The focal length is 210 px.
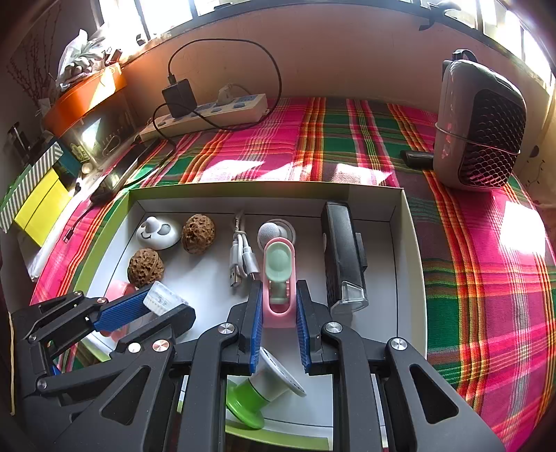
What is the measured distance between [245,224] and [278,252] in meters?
0.06

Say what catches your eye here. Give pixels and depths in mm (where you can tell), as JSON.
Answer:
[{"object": "black bar", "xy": [344, 254], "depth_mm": 111}, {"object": "white USB cable", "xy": [242, 261]}]

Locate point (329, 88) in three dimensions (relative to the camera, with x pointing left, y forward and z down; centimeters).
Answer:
(-9.8, 32.4, -26.9)

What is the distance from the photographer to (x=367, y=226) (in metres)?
0.15

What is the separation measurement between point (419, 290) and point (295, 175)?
14.7 cm

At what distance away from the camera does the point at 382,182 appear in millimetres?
177

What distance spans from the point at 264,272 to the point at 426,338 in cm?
9.0

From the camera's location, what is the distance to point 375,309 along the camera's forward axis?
4.50 inches

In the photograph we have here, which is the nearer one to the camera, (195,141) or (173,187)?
(173,187)

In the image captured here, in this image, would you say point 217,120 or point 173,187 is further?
point 217,120

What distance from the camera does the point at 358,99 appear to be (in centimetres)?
31.7

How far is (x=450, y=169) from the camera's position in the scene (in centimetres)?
14.2

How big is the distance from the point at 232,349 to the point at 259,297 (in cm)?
3.5

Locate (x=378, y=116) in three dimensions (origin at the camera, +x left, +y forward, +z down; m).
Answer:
(-0.159, 0.268, -0.181)

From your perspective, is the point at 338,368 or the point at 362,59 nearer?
the point at 338,368

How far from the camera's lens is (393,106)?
291mm

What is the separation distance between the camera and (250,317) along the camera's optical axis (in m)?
0.09

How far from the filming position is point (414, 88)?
10.32 inches
